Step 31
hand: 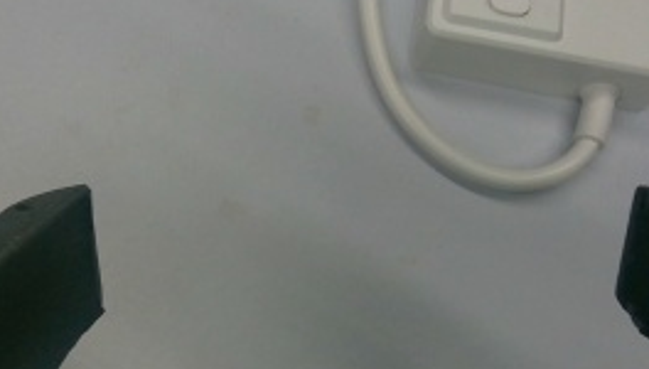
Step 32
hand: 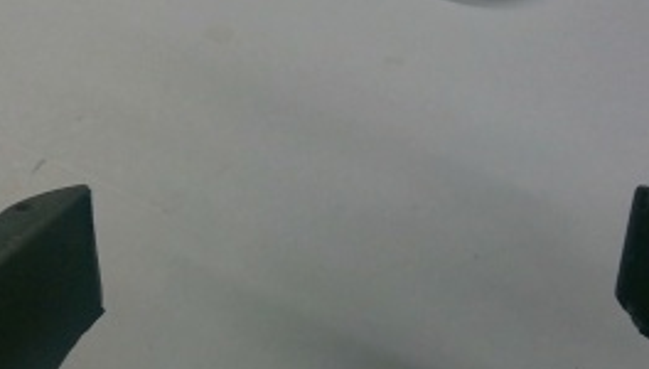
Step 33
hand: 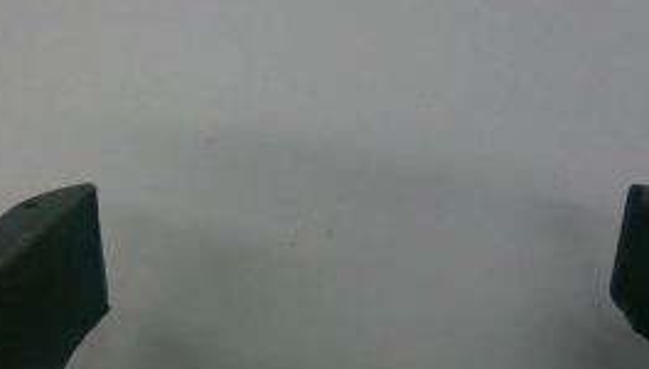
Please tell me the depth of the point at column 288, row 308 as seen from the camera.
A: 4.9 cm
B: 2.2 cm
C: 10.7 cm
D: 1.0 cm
C

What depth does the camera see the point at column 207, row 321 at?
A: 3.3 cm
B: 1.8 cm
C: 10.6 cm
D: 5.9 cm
C

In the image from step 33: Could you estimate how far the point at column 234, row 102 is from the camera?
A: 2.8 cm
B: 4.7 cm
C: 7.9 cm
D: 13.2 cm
D

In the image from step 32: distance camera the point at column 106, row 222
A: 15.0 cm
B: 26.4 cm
A

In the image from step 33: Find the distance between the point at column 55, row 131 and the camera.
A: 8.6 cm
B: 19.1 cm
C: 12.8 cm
C

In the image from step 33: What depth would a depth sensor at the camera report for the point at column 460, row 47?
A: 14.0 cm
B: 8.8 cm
A

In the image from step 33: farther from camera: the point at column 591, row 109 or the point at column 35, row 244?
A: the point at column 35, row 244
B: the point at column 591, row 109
B

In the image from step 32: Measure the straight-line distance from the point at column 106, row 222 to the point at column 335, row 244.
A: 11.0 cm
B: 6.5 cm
B

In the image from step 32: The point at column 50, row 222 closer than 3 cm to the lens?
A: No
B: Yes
A

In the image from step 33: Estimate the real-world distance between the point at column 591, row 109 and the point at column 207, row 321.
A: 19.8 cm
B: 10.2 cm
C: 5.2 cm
B

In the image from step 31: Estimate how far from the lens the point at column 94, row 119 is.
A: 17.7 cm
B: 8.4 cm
A

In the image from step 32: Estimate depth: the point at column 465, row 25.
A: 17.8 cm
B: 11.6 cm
A

